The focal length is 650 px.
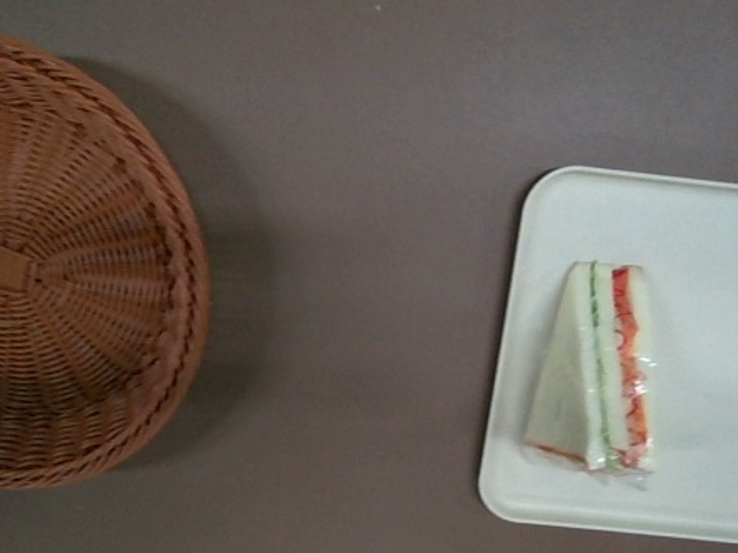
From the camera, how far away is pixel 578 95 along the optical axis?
432mm

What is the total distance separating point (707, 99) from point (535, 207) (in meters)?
0.13

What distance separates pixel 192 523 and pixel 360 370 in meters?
0.19

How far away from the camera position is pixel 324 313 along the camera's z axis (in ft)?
1.52

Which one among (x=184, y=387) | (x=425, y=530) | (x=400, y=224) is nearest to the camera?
(x=184, y=387)

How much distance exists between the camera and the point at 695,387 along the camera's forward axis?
465mm

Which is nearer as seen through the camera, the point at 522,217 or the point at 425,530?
the point at 522,217

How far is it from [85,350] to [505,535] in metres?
0.35

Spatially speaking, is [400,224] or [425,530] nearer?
[400,224]

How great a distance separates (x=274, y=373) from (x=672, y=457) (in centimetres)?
30.5

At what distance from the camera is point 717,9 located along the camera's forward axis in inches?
16.55

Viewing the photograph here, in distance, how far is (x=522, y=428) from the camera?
474 mm

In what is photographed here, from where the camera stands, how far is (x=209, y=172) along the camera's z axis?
448 millimetres

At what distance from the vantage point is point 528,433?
0.46 metres

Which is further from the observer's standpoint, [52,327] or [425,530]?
[425,530]

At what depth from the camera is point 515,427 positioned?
0.47 m

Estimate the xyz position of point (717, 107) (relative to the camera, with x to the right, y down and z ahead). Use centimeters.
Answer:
(22.9, -11.1, 43.1)

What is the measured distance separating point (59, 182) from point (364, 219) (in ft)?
0.67

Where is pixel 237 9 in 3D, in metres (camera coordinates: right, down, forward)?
(-0.085, -0.171, 0.429)

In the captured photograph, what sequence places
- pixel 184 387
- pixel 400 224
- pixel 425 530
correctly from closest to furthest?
pixel 184 387, pixel 400 224, pixel 425 530

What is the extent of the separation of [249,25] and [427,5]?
116 millimetres

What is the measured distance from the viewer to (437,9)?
426mm

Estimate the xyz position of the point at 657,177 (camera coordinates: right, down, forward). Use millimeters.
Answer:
(193, -66, 435)
